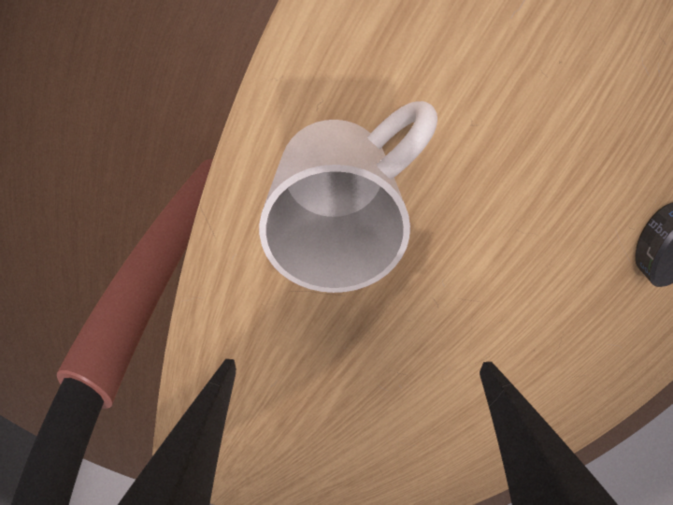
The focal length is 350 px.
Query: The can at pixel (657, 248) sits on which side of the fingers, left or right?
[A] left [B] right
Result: B
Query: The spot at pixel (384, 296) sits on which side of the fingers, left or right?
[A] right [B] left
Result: A
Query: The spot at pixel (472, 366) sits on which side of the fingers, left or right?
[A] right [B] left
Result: A
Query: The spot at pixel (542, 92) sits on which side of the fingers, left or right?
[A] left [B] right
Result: B
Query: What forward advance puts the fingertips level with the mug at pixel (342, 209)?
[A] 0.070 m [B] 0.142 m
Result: B
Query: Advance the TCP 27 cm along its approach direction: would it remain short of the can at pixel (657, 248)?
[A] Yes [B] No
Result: B
